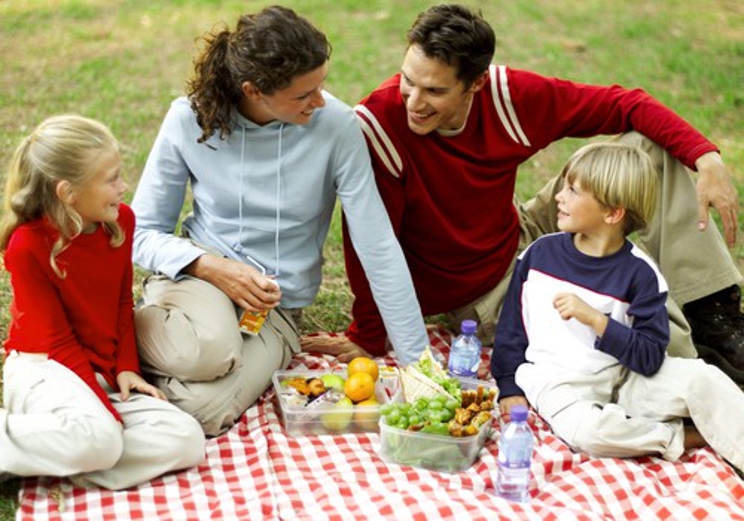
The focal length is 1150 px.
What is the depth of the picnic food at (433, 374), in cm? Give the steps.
Edges: (400, 379), (457, 379)
Physical span ≈ 20.1 cm
Span in the image = 457 - 400 = 57 px
Distance from the camera = focal length × physical span / span in the image = 1150 × 20.1 / 57 = 405.5 cm
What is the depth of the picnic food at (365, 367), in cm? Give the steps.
Edges: (347, 365), (379, 372)
Physical span ≈ 11.9 cm
Span in the image = √((379 - 347)² + (372 - 365)²) = 33 px
Distance from the camera = focal length × physical span / span in the image = 1150 × 11.9 / 33 = 414.7 cm
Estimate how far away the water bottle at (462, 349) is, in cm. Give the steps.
Edges: (470, 319), (462, 377)
Physical span ≈ 22.7 cm
Span in the image = √((470 - 462)² + (377 - 319)²) = 59 px
Distance from the camera = focal length × physical span / span in the image = 1150 × 22.7 / 59 = 442.5 cm
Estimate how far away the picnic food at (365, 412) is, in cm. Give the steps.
Edges: (370, 397), (370, 430)
Physical span ≈ 12.0 cm
Span in the image = 430 - 397 = 33 px
Distance from the camera = focal length × physical span / span in the image = 1150 × 12.0 / 33 = 418.2 cm
